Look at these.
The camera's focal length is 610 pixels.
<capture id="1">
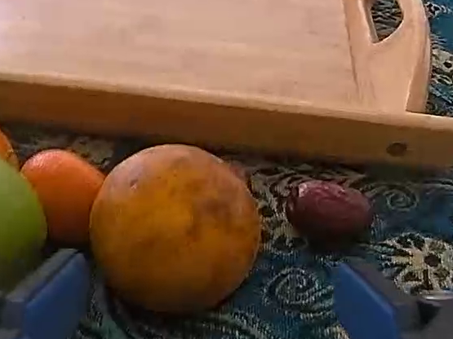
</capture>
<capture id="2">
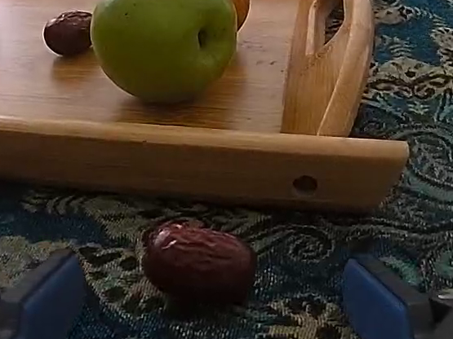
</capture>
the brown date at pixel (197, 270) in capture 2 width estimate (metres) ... 0.031
